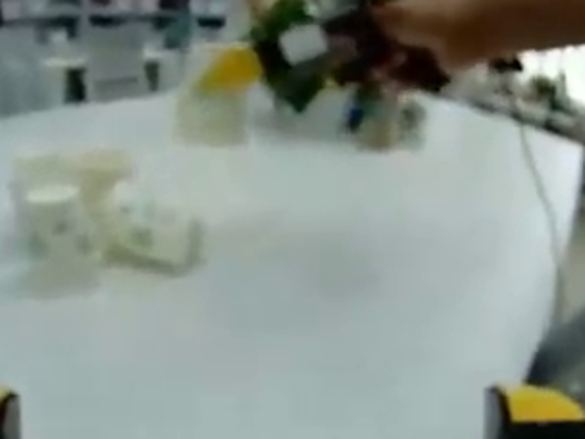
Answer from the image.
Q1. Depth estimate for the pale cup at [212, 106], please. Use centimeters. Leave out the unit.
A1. 32.7

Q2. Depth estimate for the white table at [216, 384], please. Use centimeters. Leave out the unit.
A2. 25.5

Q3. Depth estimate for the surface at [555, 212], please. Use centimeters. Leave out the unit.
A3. 65.0

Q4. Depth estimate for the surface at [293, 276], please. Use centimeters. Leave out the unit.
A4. 38.7

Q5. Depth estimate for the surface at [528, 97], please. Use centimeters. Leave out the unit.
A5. 344.6

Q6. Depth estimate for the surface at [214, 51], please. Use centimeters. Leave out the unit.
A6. 30.3

